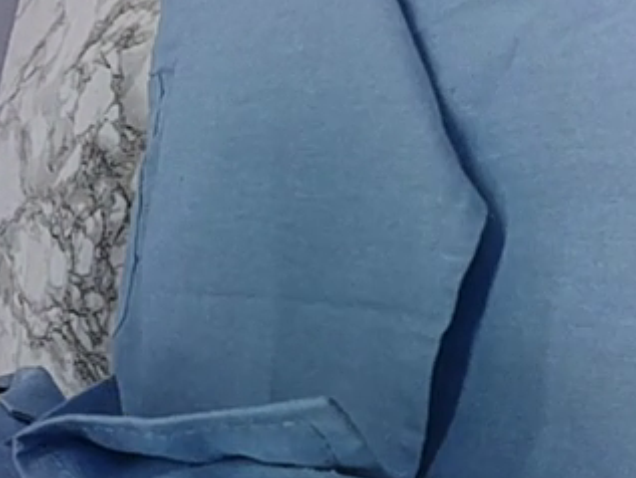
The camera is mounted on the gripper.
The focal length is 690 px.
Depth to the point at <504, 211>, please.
about 170 mm
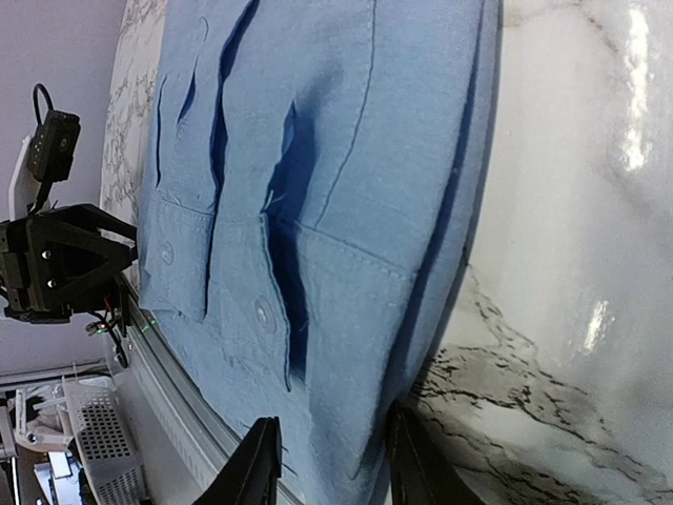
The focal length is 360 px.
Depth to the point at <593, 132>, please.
about 56 mm
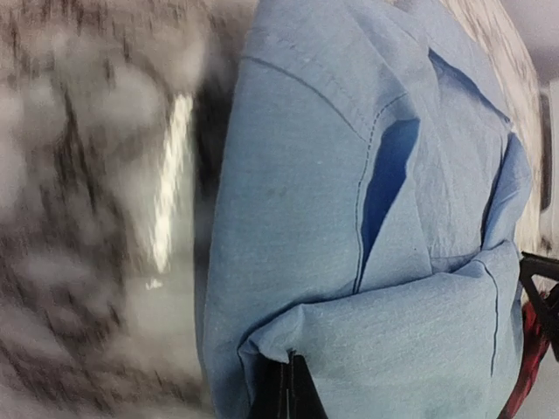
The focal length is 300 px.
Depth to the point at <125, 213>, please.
about 71 mm
